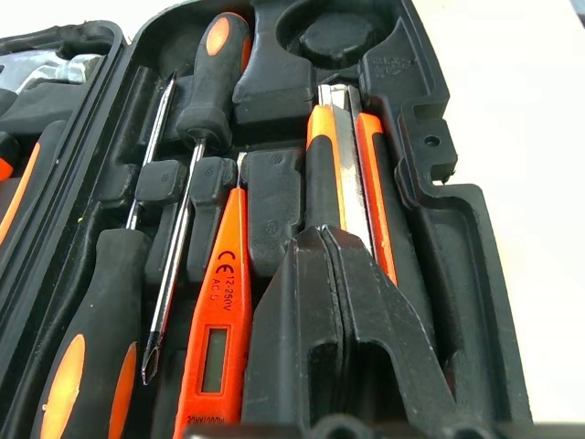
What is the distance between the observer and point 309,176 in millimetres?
126

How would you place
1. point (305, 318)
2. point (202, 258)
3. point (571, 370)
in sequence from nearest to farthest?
point (305, 318) < point (571, 370) < point (202, 258)

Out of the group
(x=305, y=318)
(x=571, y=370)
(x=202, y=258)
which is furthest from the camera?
(x=202, y=258)

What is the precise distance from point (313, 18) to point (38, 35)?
0.527ft

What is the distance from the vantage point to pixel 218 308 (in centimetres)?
10.9

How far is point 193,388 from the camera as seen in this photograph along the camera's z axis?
0.097m

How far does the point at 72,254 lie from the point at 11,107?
110mm

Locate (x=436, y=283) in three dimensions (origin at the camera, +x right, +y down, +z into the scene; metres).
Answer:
(0.041, 0.018, 0.102)

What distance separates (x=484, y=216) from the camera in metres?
0.102

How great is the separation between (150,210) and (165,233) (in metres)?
0.014

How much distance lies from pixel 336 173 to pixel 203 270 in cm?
5.6

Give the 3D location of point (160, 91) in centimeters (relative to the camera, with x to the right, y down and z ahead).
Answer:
(-6.8, -6.7, 18.4)

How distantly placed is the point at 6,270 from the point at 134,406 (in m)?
0.067

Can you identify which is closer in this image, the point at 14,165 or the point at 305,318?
the point at 305,318

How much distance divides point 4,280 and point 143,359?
2.36 inches

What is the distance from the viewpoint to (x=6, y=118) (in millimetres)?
177

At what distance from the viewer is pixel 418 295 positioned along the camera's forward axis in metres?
0.102

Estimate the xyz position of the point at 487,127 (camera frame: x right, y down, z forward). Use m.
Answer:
(0.076, -0.037, 0.139)

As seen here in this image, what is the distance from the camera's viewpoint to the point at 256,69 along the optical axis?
6.30 inches

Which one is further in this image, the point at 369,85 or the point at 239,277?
the point at 369,85

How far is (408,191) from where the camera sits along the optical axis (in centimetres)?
11.6

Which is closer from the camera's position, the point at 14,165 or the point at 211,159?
the point at 211,159

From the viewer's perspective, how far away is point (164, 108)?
0.168 meters
